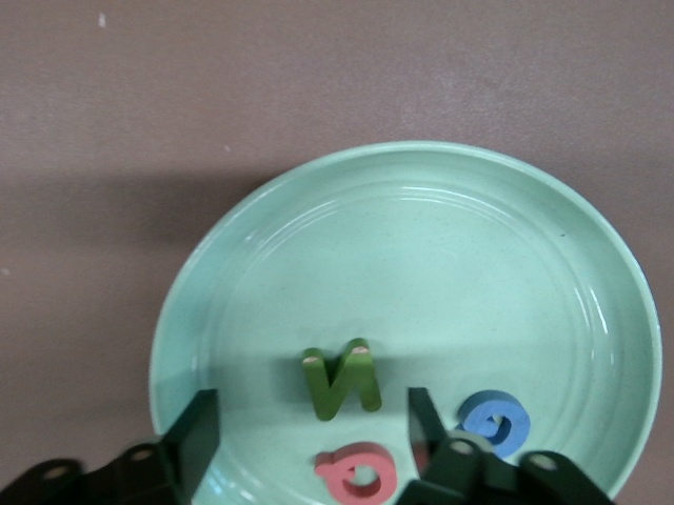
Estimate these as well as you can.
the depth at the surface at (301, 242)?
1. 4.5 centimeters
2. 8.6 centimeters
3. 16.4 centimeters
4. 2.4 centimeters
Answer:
3
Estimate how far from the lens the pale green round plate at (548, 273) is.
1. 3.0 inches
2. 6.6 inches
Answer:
2
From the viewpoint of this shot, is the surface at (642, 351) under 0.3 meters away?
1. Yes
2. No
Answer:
1
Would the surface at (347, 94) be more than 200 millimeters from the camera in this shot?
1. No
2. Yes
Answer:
1
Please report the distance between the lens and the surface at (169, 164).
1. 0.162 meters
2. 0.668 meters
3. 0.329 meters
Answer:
1
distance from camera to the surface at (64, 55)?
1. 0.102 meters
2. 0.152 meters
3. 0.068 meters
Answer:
2
